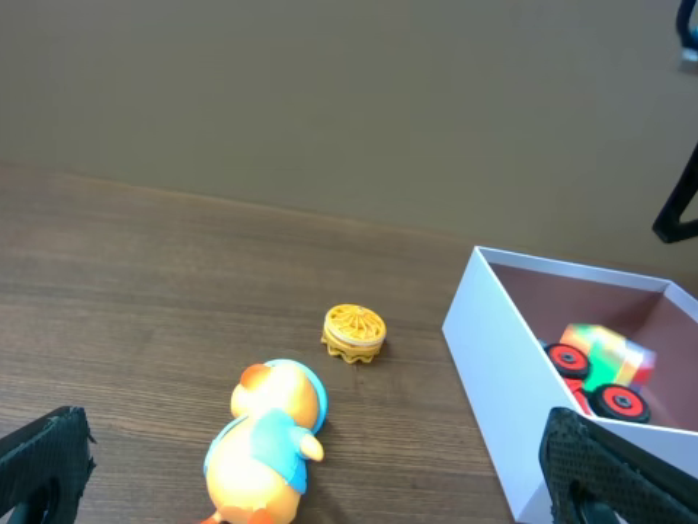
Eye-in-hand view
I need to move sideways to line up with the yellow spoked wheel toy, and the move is 1.2 inches right.
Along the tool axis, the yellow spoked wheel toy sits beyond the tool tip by 9.9 inches.
